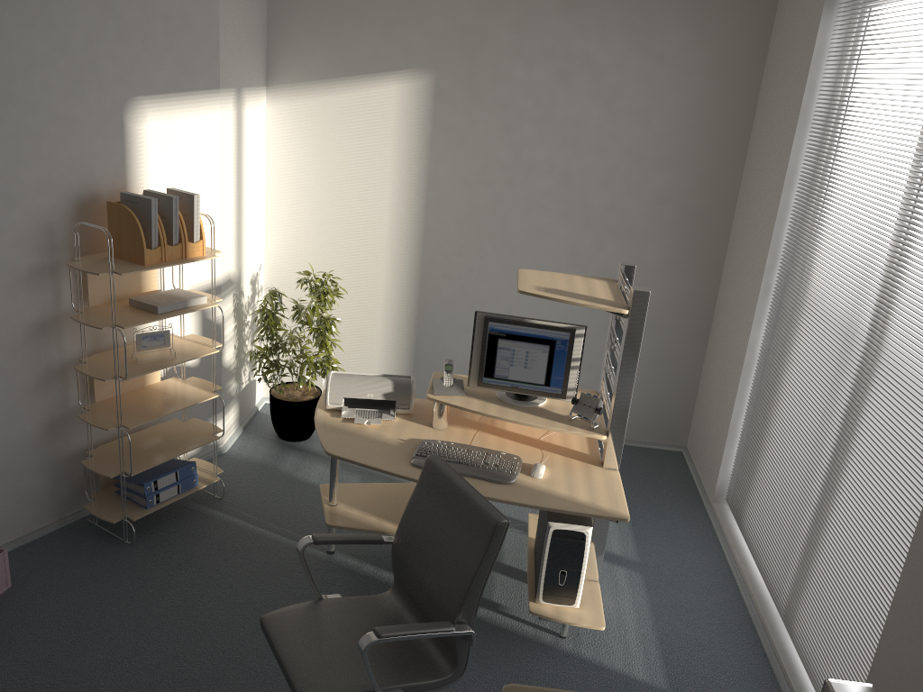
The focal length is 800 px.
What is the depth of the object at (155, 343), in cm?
392.5
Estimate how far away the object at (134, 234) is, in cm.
370.9
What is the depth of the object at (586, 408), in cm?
362.9
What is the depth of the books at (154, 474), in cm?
417.2
